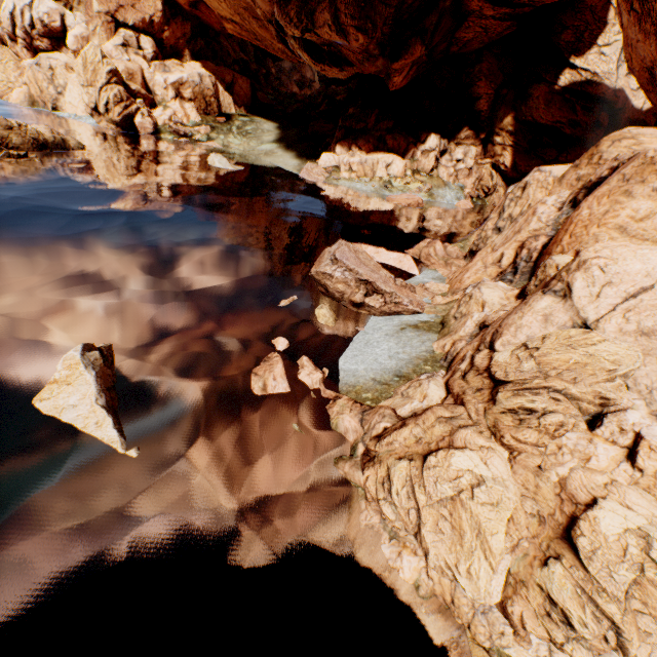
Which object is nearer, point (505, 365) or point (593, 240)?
point (505, 365)

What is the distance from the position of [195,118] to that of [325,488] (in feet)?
187

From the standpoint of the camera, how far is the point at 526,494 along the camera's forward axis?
591cm

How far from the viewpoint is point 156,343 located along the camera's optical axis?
35.1 ft

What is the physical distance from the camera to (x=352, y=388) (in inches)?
410

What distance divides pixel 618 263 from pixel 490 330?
299 centimetres

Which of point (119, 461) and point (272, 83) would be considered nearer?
point (119, 461)

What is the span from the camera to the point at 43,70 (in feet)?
145

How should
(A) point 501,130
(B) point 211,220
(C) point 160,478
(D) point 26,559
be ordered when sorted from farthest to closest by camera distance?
(A) point 501,130, (B) point 211,220, (C) point 160,478, (D) point 26,559

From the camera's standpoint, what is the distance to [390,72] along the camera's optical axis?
35594mm

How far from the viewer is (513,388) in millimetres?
6945

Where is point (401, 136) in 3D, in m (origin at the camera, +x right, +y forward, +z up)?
(9.27, 41.50, 24.32)

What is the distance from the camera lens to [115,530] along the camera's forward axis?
245 inches

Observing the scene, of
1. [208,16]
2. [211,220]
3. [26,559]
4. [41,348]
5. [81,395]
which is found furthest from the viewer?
[208,16]

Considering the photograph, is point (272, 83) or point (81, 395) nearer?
point (81, 395)

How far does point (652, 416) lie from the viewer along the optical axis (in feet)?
20.6

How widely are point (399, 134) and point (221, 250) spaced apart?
115 feet

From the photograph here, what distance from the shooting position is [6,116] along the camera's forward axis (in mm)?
37594

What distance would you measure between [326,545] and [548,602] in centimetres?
376

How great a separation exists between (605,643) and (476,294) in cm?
905

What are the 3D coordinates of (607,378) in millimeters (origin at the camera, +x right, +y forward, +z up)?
(5465, 6441, -976)

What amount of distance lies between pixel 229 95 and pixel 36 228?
49977 mm

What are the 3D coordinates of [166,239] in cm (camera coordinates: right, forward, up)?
(-861, 1750, 473)
